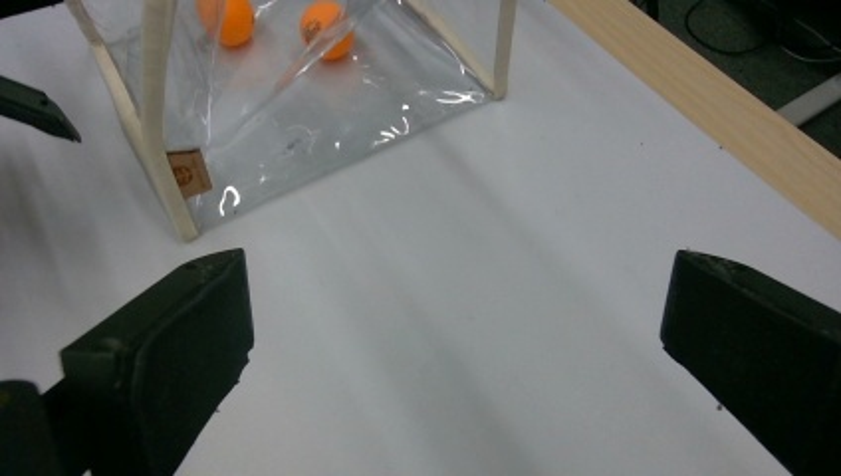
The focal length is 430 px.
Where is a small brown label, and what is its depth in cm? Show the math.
Position in the image: (189, 173)
Opposite edges: (175, 175), (205, 165)
Size in pixels = √((205 − 175)² + (175 − 165)²) = 32 px
Actual size ≈ 1.7 cm
Distance = focal length × actual size ÷ size in pixels = 430 × 1.7 ÷ 32 = 22.8 cm
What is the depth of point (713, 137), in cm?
34.7
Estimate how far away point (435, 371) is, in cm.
23.7
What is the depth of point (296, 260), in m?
0.27
